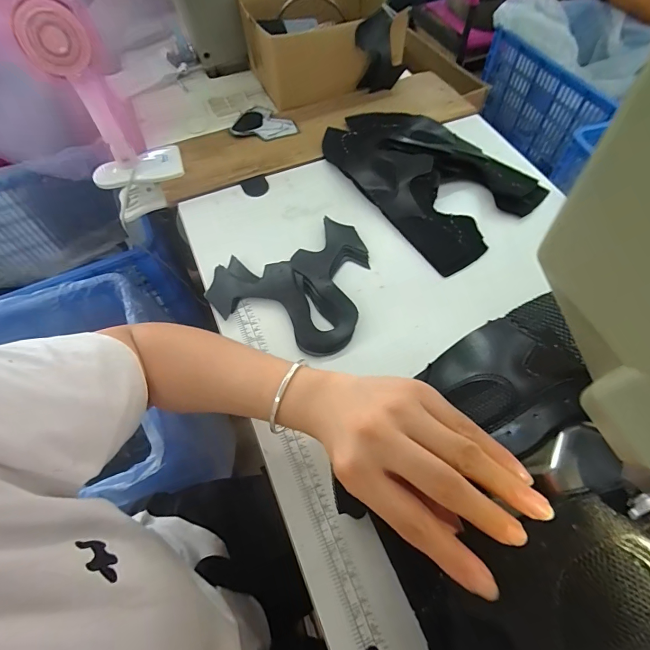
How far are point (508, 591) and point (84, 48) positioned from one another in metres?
0.683

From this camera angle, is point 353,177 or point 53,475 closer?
point 53,475

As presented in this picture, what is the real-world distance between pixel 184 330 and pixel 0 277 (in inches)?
45.37

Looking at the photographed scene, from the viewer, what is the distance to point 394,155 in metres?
0.603

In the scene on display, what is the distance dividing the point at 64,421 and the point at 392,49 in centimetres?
78.4

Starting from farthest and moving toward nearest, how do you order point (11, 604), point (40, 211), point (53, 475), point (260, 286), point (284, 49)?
point (40, 211)
point (284, 49)
point (260, 286)
point (53, 475)
point (11, 604)

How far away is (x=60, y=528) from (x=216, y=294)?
31.8cm

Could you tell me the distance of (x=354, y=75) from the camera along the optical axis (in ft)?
2.356

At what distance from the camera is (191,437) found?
2.102ft

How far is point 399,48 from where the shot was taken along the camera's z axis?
704 millimetres

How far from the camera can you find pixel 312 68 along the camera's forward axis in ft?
2.326

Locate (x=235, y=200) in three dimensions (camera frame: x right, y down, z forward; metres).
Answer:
(-0.142, -0.199, 0.600)

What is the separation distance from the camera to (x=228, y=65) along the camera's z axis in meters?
0.819

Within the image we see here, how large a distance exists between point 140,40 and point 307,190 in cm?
70.9

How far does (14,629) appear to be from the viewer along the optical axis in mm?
176

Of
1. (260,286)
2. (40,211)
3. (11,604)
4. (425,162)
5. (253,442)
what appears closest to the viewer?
(11,604)

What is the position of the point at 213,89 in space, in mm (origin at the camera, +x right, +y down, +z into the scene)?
(-236, -499, 799)

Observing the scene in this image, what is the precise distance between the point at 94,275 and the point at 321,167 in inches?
21.07

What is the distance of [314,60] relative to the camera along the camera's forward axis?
2.276ft

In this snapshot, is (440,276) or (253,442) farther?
(253,442)

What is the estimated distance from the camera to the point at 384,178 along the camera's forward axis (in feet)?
1.923

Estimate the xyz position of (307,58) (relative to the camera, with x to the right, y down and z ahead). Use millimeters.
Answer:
(-32, -489, 693)

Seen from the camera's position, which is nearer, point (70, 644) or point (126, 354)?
point (70, 644)
